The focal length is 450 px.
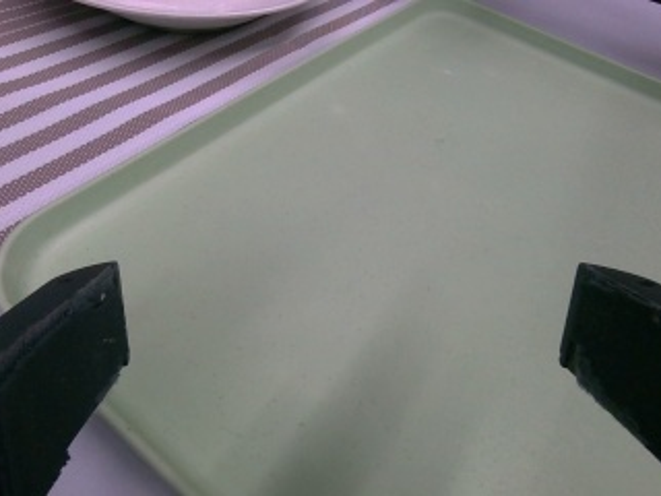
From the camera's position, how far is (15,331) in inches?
2.35

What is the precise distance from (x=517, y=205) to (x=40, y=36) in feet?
0.955

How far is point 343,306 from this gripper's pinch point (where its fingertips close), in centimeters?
6.6

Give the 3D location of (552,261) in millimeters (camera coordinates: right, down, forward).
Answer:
(103, 6, 214)

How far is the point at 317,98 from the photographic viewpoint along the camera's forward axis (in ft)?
0.857

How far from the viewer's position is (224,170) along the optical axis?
21.2cm

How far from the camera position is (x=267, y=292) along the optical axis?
0.176 meters

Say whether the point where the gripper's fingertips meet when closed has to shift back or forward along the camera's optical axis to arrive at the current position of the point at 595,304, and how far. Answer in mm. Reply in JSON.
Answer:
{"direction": "back", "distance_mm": 31}

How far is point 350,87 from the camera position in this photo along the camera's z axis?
0.899 feet

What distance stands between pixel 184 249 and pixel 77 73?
5.62 inches

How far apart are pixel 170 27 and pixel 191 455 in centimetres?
24.2

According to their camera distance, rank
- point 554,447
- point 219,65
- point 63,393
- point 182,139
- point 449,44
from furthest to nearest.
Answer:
1. point 449,44
2. point 219,65
3. point 182,139
4. point 554,447
5. point 63,393

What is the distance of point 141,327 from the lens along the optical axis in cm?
15.8

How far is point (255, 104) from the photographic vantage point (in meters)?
0.239

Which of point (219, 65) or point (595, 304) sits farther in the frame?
point (219, 65)

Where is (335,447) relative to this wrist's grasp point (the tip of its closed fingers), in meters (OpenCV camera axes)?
(-0.001, 0.057, 0.031)

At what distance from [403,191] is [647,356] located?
0.524 feet

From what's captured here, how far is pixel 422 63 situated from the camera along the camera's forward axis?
308 millimetres

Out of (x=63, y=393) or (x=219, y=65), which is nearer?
(x=63, y=393)

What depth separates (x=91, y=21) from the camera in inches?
10.89

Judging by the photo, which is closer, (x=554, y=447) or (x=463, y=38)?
(x=554, y=447)

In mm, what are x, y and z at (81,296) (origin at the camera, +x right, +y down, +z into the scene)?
(-41, 8, 71)

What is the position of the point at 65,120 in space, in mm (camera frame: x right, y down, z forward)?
(-134, -64, 218)

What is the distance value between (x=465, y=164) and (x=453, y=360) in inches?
4.68

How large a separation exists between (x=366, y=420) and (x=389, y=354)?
0.027 metres

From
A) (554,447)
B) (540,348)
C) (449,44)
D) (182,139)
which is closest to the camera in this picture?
(554,447)

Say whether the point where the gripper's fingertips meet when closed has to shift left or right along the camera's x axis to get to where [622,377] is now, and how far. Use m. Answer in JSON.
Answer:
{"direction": "right", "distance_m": 0.047}
